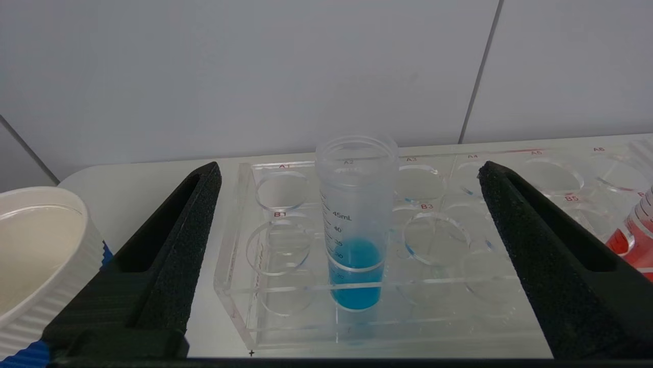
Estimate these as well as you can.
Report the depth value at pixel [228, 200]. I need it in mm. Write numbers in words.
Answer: two hundred ninety-three millimetres
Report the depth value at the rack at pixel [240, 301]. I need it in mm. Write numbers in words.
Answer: two hundred two millimetres
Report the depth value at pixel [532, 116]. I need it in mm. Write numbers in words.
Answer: three hundred seven millimetres
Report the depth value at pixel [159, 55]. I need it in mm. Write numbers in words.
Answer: two hundred fifty-one millimetres
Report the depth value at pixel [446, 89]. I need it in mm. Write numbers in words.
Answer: two hundred eighty-three millimetres
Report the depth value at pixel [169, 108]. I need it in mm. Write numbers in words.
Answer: two hundred eighty-five millimetres
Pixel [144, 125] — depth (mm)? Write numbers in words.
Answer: two hundred ninety-six millimetres
